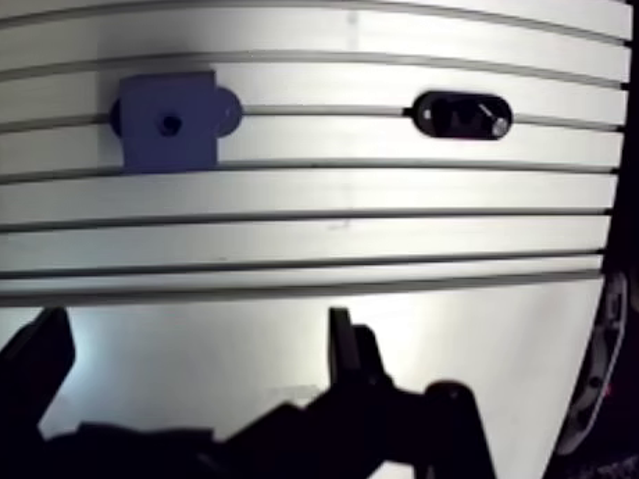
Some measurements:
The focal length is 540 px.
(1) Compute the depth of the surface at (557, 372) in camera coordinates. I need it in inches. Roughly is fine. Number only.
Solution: 24
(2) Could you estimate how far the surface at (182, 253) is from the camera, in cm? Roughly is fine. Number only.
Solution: 50
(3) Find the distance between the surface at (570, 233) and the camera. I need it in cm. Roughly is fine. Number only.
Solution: 57
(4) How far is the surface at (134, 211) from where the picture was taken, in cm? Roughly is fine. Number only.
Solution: 48
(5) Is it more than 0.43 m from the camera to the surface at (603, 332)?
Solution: yep
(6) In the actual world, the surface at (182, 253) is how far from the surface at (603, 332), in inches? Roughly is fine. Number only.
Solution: 21
